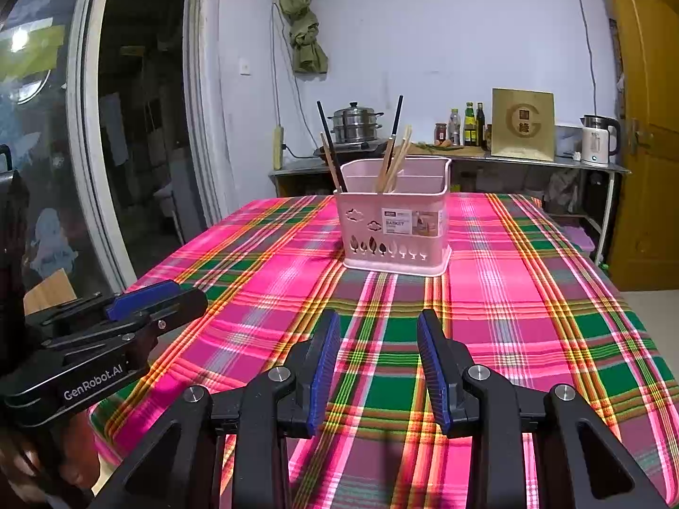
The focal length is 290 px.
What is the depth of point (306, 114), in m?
1.763
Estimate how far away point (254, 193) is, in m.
1.374
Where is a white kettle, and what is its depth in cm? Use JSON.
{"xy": [595, 150], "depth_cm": 98.7}
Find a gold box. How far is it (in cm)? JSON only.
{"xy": [521, 114], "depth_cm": 104.3}
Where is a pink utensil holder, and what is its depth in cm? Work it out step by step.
Pixel: (397, 232)
Edges: (339, 216), (447, 216)
Size in the image = 447 - 339 = 108 px
True size ≈ 14.3 cm
Depth = focal length * true size / size in the image = 290 * 14.3 / 108 = 38.4 cm
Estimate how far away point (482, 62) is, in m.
1.347
